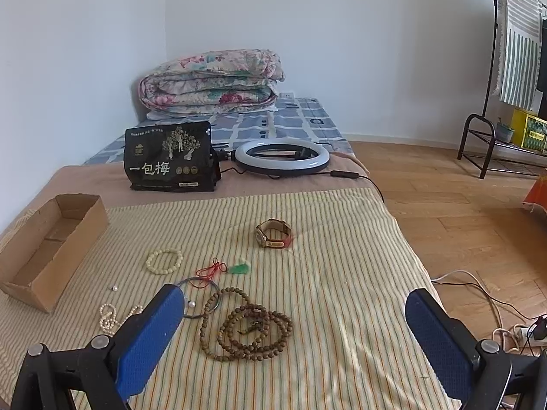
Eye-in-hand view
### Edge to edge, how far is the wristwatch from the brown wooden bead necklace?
10.7 cm

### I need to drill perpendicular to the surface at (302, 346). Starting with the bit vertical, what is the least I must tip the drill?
0°

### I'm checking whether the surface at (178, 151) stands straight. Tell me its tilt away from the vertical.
19°

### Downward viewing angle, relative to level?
32°

